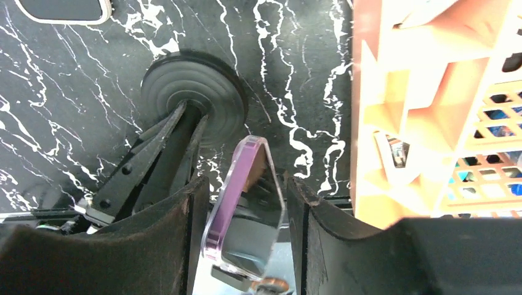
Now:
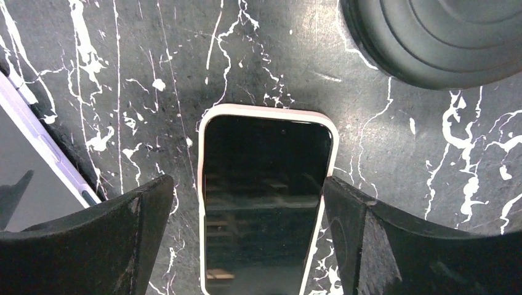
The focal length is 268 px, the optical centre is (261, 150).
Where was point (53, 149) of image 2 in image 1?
out of view
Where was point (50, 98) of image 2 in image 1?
out of view
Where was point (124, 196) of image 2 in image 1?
on the gripper
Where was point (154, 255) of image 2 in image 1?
on the gripper
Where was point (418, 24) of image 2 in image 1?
out of view
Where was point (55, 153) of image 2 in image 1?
out of view
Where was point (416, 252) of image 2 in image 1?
on the gripper
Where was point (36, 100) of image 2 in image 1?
out of view
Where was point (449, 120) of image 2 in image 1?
out of view
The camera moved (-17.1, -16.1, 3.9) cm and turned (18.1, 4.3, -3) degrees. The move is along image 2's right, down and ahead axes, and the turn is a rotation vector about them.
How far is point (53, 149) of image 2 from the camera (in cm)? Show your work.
Same point in image 1: out of view, so can't triangulate
Estimated depth: about 15.5 cm
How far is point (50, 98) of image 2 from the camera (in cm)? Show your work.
Same point in image 1: out of view, so can't triangulate
Estimated depth: about 15.0 cm
